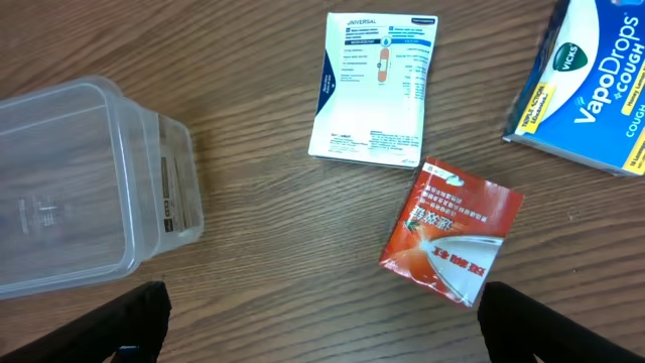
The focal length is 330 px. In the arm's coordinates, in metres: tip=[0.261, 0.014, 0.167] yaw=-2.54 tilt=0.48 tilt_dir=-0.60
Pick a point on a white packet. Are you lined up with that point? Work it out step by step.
White packet: at (379, 44)
Going straight down, the gripper lands at: (360, 226)
Offset right in the picture: about 0.016 m
Offset up in the picture: about 0.135 m
Picture right, in the arm's axes = (cos(yaw), sin(yaw)) = (cos(-2.54), sin(-2.54)) = (-0.824, -0.566)
Picture up, in the arm's axes = (-sin(yaw), cos(yaw)) = (0.566, -0.824)
Move = offset right * picture right + offset up * picture up = 0.016 * (-0.824, -0.566) + 0.135 * (0.566, -0.824) = (0.063, -0.120) m
Goal = tip + move = (0.261, 0.014) + (0.063, -0.120) = (0.324, -0.106) m
Distance to move = sqrt(0.063^2 + (-0.120)^2) = 0.136 m
Lined up (within 0.02 m)? 0.136 >= 0.02, so no
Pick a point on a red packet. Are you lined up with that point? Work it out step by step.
Red packet: at (460, 211)
Going straight down, the gripper lands at: (360, 226)
Offset right in the picture: about 0.071 m
Offset up in the picture: about 0.015 m
Picture right, in the arm's axes = (cos(yaw), sin(yaw)) = (cos(-2.54), sin(-2.54)) = (-0.824, -0.566)
Picture up, in the arm's axes = (-sin(yaw), cos(yaw)) = (0.566, -0.824)
Move = offset right * picture right + offset up * picture up = 0.071 * (-0.824, -0.566) + 0.015 * (0.566, -0.824) = (-0.050, -0.053) m
Goal = tip + move = (0.261, 0.014) + (-0.050, -0.053) = (0.211, -0.039) m
Distance to move = sqrt((-0.050)^2 + (-0.053)^2) = 0.073 m
Lined up (within 0.02 m)? 0.073 >= 0.02, so no
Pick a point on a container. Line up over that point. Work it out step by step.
Container: at (102, 205)
Going straight down, the gripper lands at: (360, 226)
Offset right in the picture: about -0.259 m
Offset up in the picture: about 0.012 m
Picture right, in the arm's axes = (cos(yaw), sin(yaw)) = (cos(-2.54), sin(-2.54)) = (-0.824, -0.566)
Picture up, in the arm's axes = (-sin(yaw), cos(yaw)) = (0.566, -0.824)
Move = offset right * picture right + offset up * picture up = -0.259 * (-0.824, -0.566) + 0.012 * (0.566, -0.824) = (0.220, 0.137) m
Goal = tip + move = (0.261, 0.014) + (0.220, 0.137) = (0.481, 0.151) m
Distance to move = sqrt(0.220^2 + 0.137^2) = 0.259 m
Lined up to begin with (within 0.02 m)? 0.259 >= 0.02, so no
